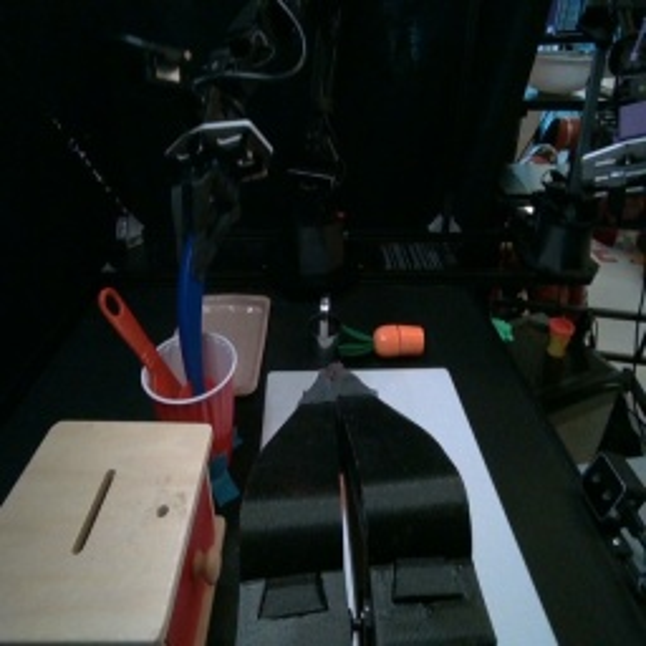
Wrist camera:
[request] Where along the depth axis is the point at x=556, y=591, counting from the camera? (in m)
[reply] 0.367
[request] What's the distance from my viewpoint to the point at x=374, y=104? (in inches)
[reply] 33.6
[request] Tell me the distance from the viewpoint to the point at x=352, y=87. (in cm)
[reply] 83.9
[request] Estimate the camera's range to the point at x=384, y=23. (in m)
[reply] 0.794
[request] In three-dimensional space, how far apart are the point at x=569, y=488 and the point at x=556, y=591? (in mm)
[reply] 111
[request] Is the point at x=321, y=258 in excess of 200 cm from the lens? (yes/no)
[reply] No.
